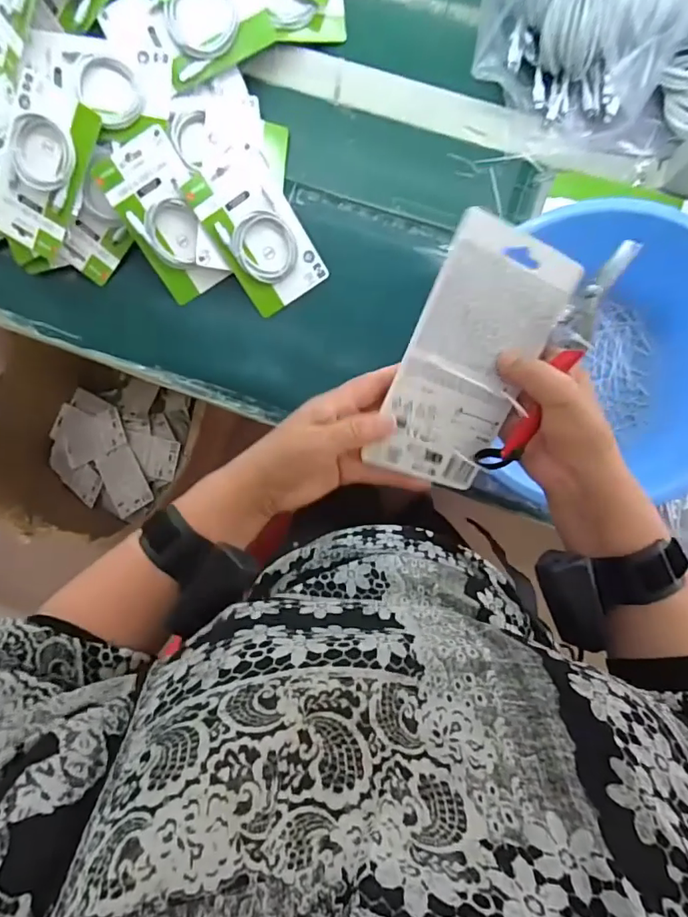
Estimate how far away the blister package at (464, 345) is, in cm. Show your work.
Edges: (528, 235), (413, 478)
True size ≈ 19.4 cm
Size in pixels = √((528 − 413)² + (478 − 235)²) = 269 px
Focal length ≈ 520 px
Distance from the camera = focal length × true size ÷ size in pixels = 520 × 19.4 ÷ 269 = 37.5 cm
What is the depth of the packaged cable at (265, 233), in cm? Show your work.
Edges: (214, 156), (302, 296)
True size ≈ 20.6 cm
Size in pixels = √((302 − 214)² + (296 − 156)²) = 165 px
Distance from the camera = focal length × true size ÷ size in pixels = 520 × 20.6 ÷ 165 = 64.9 cm
